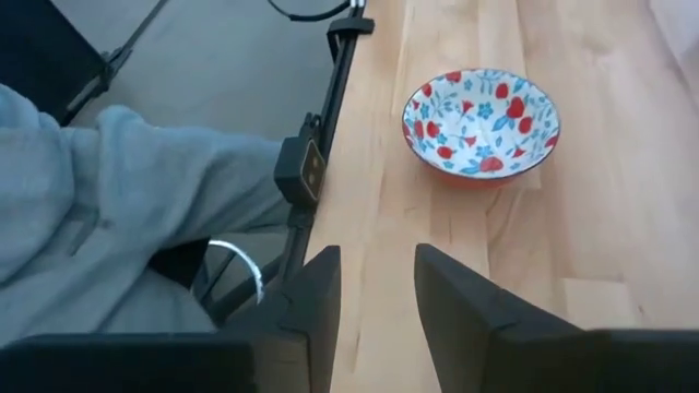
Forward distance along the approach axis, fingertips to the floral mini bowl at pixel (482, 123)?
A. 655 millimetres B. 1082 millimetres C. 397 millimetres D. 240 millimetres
D
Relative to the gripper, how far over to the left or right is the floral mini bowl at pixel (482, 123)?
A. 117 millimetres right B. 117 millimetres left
A
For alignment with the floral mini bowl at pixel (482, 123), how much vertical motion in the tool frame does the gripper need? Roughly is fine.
5 millimetres up
